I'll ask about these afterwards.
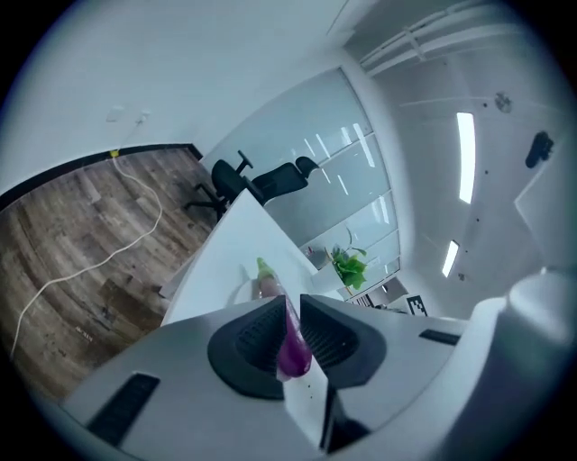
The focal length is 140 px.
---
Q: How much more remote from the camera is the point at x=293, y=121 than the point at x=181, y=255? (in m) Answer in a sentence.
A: The depth offset of the point at x=293, y=121 relative to the point at x=181, y=255 is 0.7 meters.
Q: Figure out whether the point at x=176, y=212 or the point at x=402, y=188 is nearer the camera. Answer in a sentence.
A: In the comparison between the point at x=402, y=188 and the point at x=176, y=212, the closer to the camera is the point at x=176, y=212.
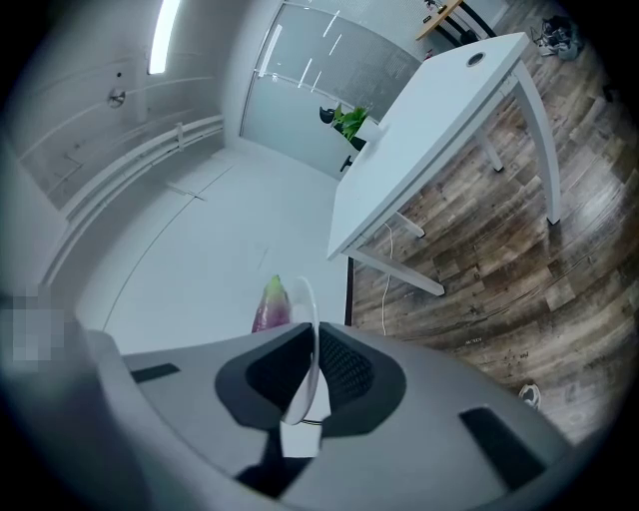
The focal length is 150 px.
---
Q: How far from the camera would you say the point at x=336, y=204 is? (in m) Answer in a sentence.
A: From where the picture was taken, the point at x=336, y=204 is about 0.8 meters away.
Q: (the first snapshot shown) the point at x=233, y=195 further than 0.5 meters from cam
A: yes
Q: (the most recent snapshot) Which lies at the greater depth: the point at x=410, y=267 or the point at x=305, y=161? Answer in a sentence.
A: Looking at the point at x=410, y=267 and the point at x=305, y=161, the one further back is the point at x=305, y=161.
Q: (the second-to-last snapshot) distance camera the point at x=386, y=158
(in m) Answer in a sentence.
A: The distance between the lens and the point at x=386, y=158 is 1.8 meters.
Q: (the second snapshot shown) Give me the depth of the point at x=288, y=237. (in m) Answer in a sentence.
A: Along the camera's viewing axis, the point at x=288, y=237 is 1.7 meters out.
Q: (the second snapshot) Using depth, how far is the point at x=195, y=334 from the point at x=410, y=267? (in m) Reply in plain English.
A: Straight-line distance, the point at x=195, y=334 to the point at x=410, y=267: 1.8 meters.
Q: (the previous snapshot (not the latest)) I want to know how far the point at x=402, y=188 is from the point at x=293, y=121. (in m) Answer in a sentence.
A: The point at x=293, y=121 lies at a distance from the point at x=402, y=188 of about 2.3 meters.
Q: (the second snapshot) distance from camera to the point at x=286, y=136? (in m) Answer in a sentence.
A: The distance between the lens and the point at x=286, y=136 is 2.0 meters.
